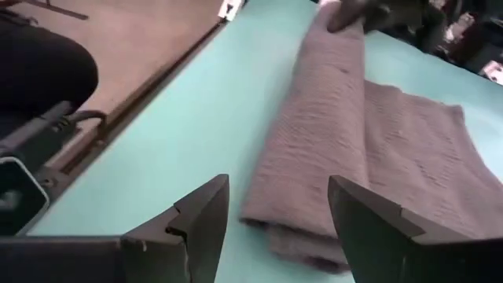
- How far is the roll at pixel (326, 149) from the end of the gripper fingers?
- It's 96 mm.
